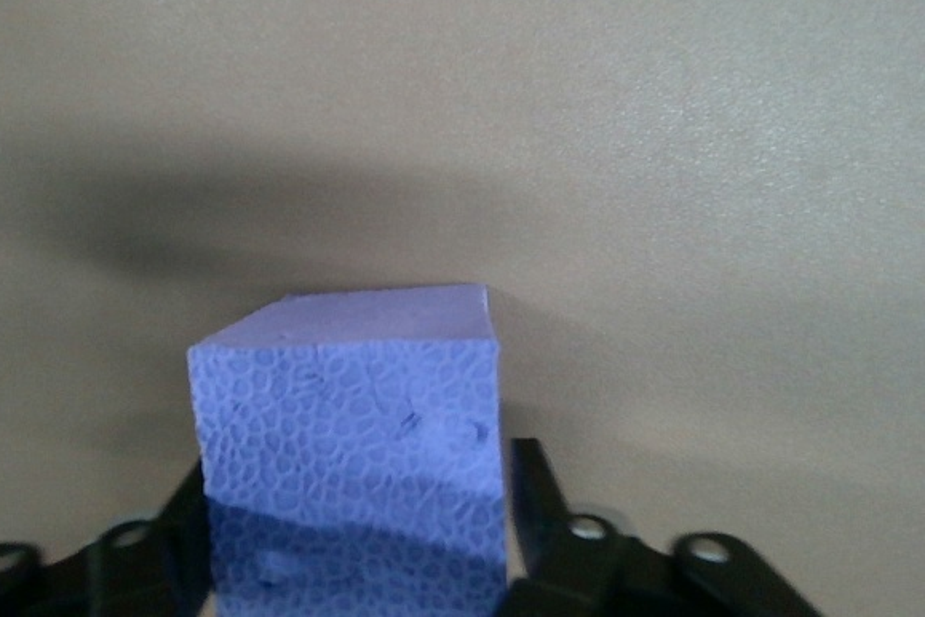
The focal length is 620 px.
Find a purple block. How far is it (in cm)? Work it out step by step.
Position in the image: (347, 405)
Edges: (203, 460), (499, 449)
Size in pixels = √((499 - 203)² + (460 - 449)²) = 296 px
True size ≈ 5.7 cm
Depth = focal length · true size / size in pixels = 620 · 5.7 / 296 = 11.9 cm
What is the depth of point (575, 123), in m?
0.164
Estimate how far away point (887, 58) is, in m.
0.156
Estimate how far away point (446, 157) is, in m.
0.168
